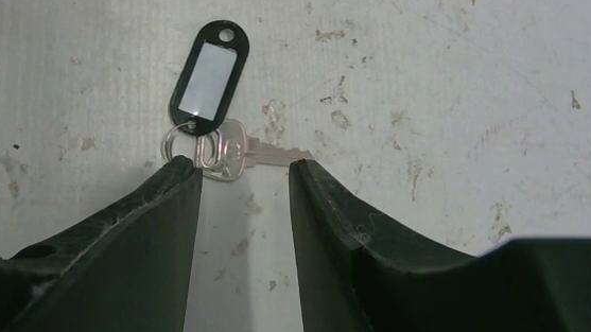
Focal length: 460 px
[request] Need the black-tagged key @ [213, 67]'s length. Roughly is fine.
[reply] 5 cm
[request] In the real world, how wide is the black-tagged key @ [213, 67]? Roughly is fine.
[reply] 2 cm
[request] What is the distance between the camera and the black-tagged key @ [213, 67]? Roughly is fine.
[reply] 19 cm
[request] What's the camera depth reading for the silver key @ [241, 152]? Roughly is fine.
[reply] 19 cm
